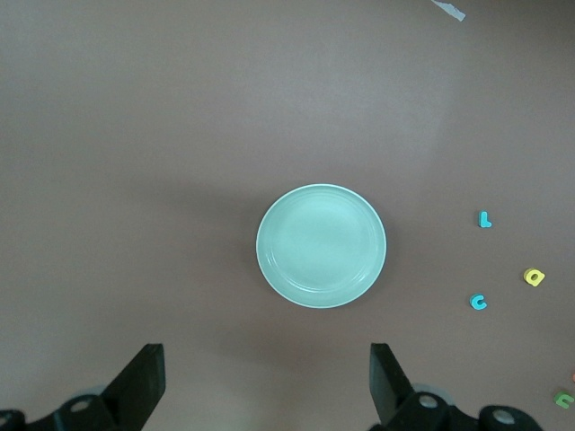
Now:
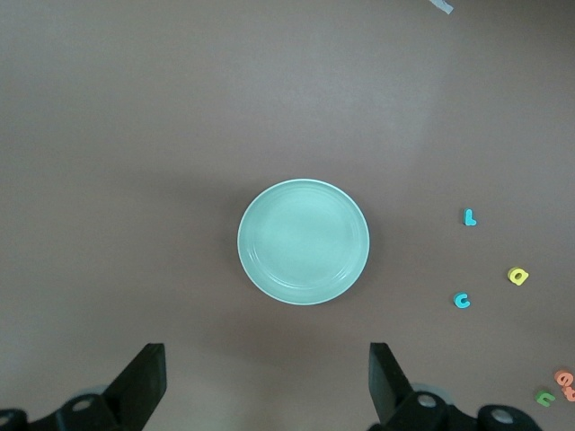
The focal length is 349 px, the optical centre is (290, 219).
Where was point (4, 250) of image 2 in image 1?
[27, 258]
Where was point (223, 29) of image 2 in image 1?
[240, 39]
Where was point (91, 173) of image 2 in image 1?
[111, 181]
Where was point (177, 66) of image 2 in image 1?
[196, 76]
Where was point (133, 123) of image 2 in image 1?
[153, 132]
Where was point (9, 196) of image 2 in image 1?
[32, 205]
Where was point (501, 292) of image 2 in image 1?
[517, 293]
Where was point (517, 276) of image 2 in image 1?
[533, 277]
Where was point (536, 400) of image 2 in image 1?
[555, 402]
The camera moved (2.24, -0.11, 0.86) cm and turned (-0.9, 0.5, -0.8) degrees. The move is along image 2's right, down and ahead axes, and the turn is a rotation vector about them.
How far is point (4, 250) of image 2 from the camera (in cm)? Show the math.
Same point in image 1: (27, 258)
Lens distortion: small
With the camera's turn undone = (27, 258) rotated by (0.9, -0.5, 0.8) degrees = (22, 249)
Disparity in x = 22 − 4 = 18 px
Pixels from centre = 22 − 290 = -268 px
Depth = (focal length × move right − pixels from centre × move ahead) / disparity = (349 × 2.24 − (-268) × 0.86) / 18 = (781.76 − (-230.48)) / 18 = 1012.24 / 18 = 56.2 cm
